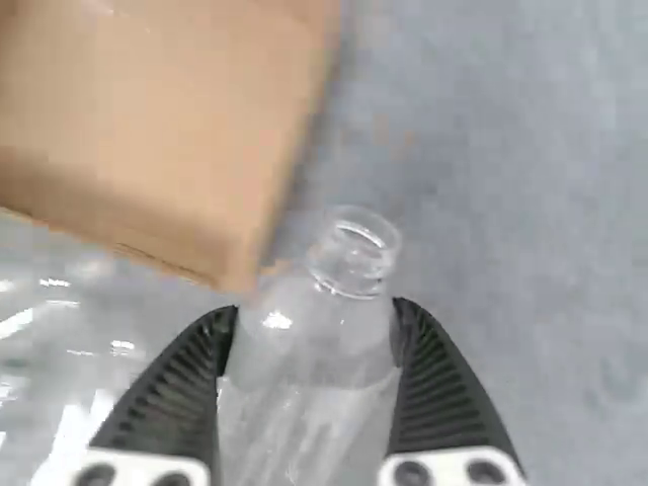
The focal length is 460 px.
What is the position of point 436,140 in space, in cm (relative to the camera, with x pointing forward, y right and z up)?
(28.0, 6.4, 6.3)

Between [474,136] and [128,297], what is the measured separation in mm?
226

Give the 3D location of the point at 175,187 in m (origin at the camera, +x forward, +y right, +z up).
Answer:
(0.273, -0.094, 0.033)

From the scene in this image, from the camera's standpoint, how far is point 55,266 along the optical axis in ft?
0.83

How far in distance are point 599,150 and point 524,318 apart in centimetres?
11.9

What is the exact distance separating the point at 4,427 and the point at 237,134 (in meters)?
0.20

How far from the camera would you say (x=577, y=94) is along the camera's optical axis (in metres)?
0.30

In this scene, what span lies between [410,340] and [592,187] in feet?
0.76

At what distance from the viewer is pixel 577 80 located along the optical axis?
308 millimetres

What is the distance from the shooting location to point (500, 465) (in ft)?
0.25

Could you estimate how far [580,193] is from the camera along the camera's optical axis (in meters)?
0.28

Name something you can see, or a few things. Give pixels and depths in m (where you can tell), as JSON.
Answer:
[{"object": "cardboard box", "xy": [152, 112], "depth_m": 0.276}, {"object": "open bottle", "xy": [348, 253]}]

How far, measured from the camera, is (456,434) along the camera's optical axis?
0.09 metres

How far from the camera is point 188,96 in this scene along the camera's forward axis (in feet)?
0.92

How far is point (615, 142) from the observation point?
0.966ft

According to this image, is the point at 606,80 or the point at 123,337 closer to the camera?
the point at 123,337
